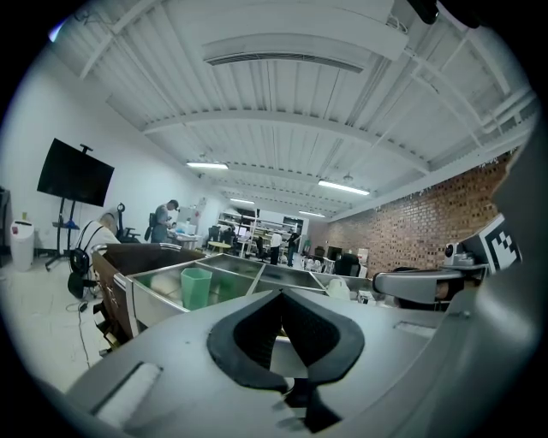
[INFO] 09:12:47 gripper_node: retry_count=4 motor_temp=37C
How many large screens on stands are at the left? Just one.
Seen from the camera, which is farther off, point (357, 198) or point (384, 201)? Point (357, 198).
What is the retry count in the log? The retry count is 4.
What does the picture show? A wide fisheye view of a large workshop-like room with a white ribbed ceiling, a brick wall, people in the background, and a dark gripper in front of a divided container.
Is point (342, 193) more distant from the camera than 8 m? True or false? False.
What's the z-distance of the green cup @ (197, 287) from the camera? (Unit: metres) 0.23 m.
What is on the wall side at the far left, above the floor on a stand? It is a large black flat screen.
